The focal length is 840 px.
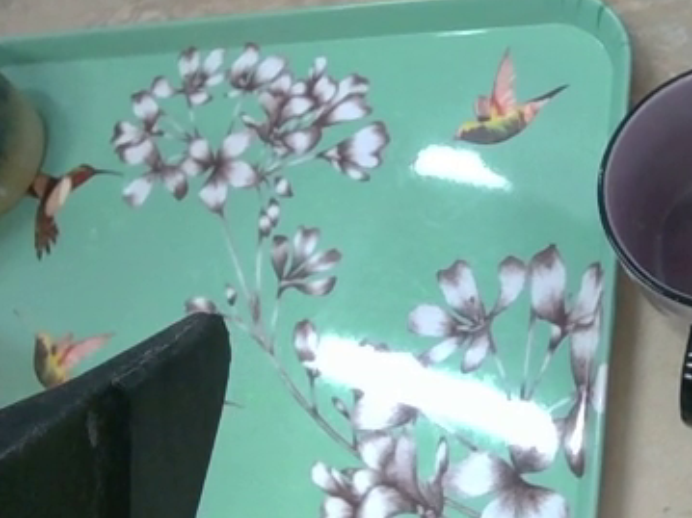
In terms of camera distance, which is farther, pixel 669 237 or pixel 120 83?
pixel 120 83

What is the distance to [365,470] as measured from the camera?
374mm

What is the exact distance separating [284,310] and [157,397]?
0.296m

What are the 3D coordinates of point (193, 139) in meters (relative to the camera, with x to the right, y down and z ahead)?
(-0.082, -0.067, 0.483)

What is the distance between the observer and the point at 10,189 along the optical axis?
51.7 cm

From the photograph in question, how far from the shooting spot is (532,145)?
0.386 metres

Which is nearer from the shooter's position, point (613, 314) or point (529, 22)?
point (613, 314)

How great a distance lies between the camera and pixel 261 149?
0.458 metres

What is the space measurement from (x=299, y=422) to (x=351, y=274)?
7.3cm

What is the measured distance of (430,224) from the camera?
15.64 inches

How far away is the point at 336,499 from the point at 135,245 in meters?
0.186

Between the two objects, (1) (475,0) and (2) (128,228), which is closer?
(1) (475,0)

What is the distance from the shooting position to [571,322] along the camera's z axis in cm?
35.1

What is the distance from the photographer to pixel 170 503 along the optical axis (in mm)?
128

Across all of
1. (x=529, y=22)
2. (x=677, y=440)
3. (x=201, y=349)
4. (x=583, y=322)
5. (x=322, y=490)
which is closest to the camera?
(x=201, y=349)

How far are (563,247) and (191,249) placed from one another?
0.653 ft

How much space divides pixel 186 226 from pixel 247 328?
74 mm

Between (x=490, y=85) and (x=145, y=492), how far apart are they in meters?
0.325

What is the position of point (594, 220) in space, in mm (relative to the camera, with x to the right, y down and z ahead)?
(110, -17, 360)

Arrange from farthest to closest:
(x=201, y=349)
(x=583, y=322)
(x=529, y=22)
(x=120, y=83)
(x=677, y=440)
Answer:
(x=120, y=83)
(x=529, y=22)
(x=583, y=322)
(x=677, y=440)
(x=201, y=349)

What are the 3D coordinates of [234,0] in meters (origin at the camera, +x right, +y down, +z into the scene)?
(-0.064, -0.153, 0.510)

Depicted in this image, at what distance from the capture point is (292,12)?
1.525ft

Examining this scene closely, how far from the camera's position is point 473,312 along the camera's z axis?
0.373 metres
